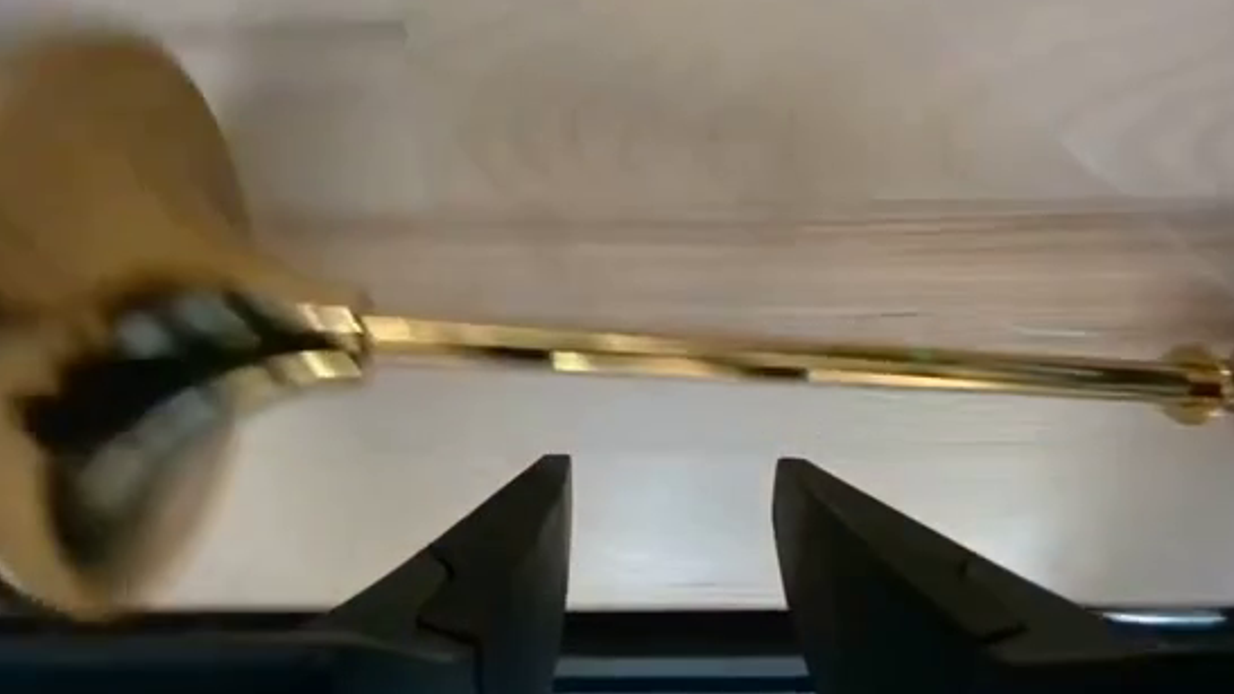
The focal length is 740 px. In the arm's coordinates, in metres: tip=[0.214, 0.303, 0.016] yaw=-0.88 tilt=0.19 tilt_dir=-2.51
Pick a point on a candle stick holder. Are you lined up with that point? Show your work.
Candle stick holder: at (751, 365)
Where the gripper would land: (673, 392)
Offset right in the image ≈ 0.014 m
Offset up in the image ≈ 0.006 m
Image right, in the arm's axes = (cos(yaw), sin(yaw)) = (cos(-0.88), sin(-0.88)) = (0.637, -0.771)
Image up, in the arm's axes = (-sin(yaw), cos(yaw)) = (0.771, 0.637)
Move = offset right × image right + offset up × image up = 0.014 × (0.637, -0.771) + 0.006 × (0.771, 0.637) = (0.014, -0.007) m
Target = tip + move = (0.214, 0.303) + (0.014, -0.007) = (0.228, 0.296) m
Distance to move = √(0.014² + (-0.007)²) = 0.016 m
Lined up (within 0.02 m)? 0.016 < 0.02, so yes
